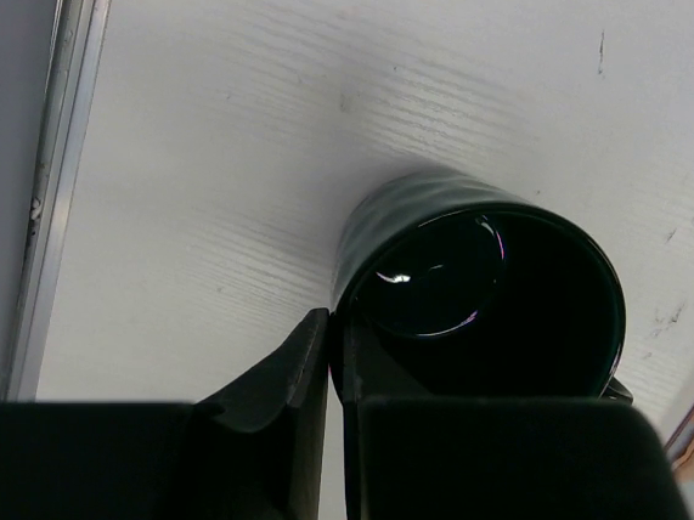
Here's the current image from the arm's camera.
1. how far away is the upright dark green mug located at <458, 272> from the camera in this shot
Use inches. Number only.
8.2
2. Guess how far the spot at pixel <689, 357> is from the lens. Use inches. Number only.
9.3
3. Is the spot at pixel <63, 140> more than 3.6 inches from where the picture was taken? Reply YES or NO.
YES
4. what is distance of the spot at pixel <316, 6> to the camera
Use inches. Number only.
7.5
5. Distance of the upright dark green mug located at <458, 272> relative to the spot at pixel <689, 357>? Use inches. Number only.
5.4
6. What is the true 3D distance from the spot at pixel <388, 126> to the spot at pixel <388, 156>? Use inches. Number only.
0.5
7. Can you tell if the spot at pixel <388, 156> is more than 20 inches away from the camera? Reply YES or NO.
NO
